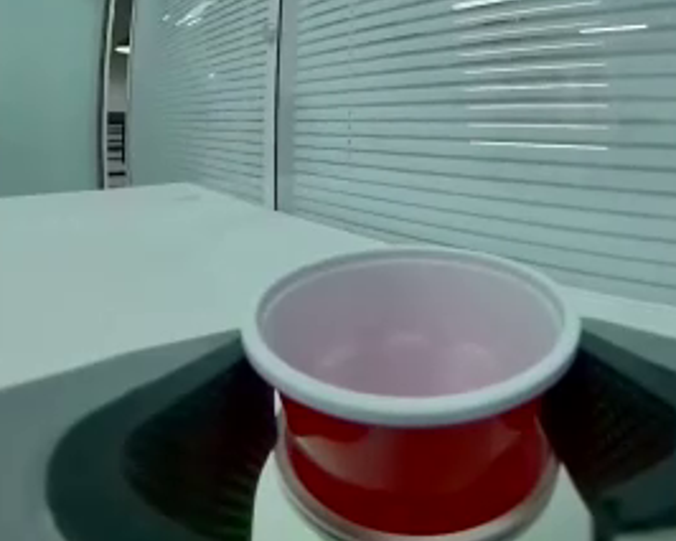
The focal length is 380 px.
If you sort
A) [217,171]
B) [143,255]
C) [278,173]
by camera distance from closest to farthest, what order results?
[143,255]
[278,173]
[217,171]

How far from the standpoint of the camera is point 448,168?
463mm

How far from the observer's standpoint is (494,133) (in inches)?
15.94

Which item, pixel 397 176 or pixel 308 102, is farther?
pixel 308 102

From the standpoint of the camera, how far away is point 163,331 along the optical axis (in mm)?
352

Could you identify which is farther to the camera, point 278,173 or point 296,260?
point 278,173

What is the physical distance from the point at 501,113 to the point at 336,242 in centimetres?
29.7

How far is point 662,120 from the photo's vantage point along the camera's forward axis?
0.272m

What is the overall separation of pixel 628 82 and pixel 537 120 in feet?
0.357

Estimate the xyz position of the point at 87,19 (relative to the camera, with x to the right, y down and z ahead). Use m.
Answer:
(-1.597, -1.366, 1.822)

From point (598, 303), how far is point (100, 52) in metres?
2.703

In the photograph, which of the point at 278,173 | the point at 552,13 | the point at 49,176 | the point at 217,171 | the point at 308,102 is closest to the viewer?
the point at 552,13

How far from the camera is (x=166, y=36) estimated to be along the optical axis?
1.023 m

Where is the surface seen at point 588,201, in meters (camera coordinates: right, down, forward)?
(0.263, -0.059, 0.351)

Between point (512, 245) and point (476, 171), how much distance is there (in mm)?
100

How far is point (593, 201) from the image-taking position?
1.138ft

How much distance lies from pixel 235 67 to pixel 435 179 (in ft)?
1.792

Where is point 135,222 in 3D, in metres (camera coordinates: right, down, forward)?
(-0.359, -0.069, 0.663)

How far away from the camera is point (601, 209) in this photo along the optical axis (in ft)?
1.126

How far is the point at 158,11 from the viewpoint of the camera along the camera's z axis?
1.055 metres

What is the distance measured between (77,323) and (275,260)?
0.241m

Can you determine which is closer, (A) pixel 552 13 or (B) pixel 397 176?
(A) pixel 552 13

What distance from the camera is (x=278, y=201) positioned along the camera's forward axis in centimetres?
72.8
